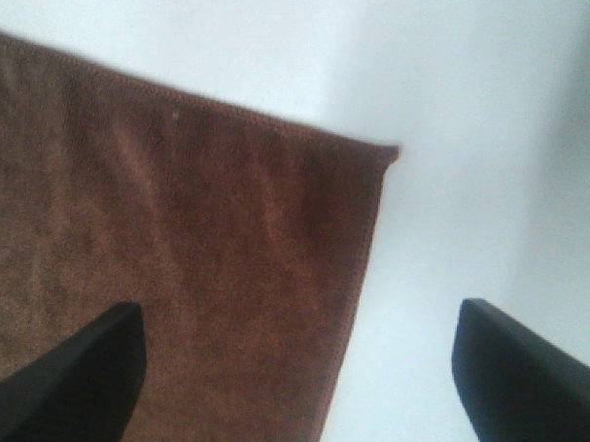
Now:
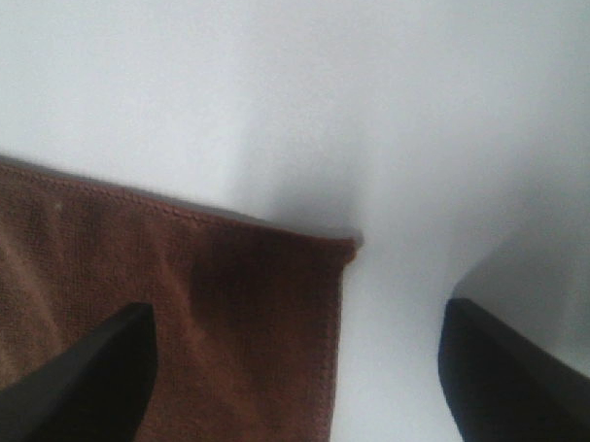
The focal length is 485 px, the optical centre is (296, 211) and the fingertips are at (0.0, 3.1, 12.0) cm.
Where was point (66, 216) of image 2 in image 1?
[181, 123]
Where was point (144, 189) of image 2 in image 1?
[245, 105]
